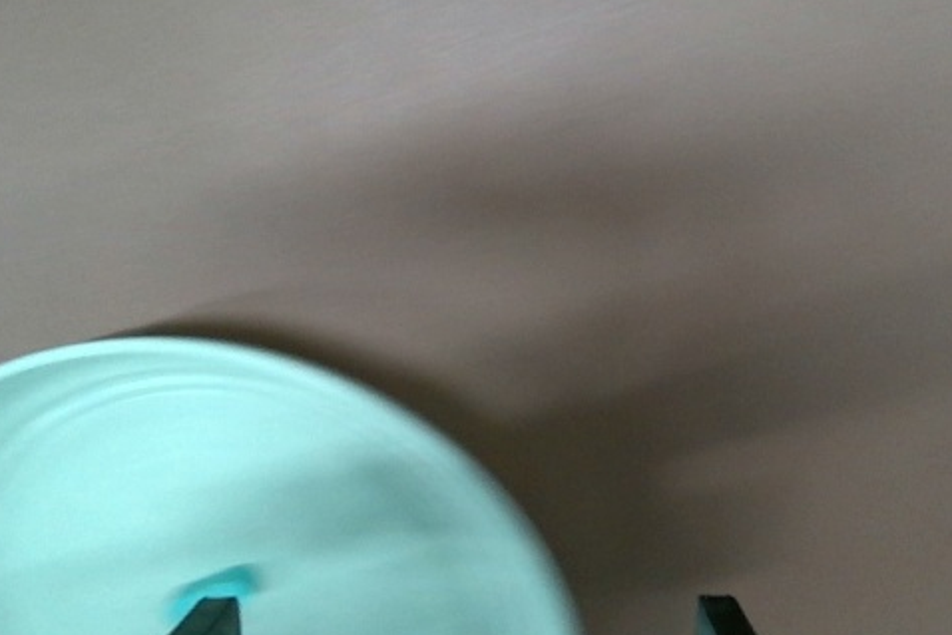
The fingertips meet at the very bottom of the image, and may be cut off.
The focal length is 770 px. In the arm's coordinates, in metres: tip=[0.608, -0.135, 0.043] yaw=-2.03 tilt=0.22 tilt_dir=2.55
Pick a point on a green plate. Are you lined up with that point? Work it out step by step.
Green plate: at (58, 472)
Where the gripper would land: (482, 533)
Gap right in the image: about -0.111 m
Gap up in the image: about 0.013 m
Image right, in the arm's axes = (cos(yaw), sin(yaw)) = (cos(-2.03), sin(-2.03)) = (-0.443, -0.896)
Image up, in the arm's axes = (-sin(yaw), cos(yaw)) = (0.896, -0.443)
Move = gap right * image right + gap up * image up = -0.111 * (-0.443, -0.896) + 0.013 * (0.896, -0.443) = (0.061, 0.094) m
Target = tip + move = (0.608, -0.135) + (0.061, 0.094) = (0.669, -0.041) m
Distance to move = sqrt(0.061^2 + 0.094^2) = 0.112 m
Lined up (within 0.02 m)? 0.112 >= 0.02, so no
